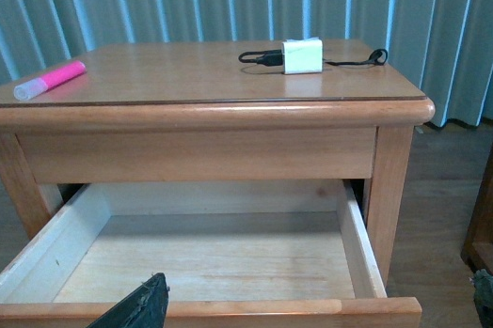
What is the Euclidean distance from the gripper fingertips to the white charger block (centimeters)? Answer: roughly 39.6 centimeters
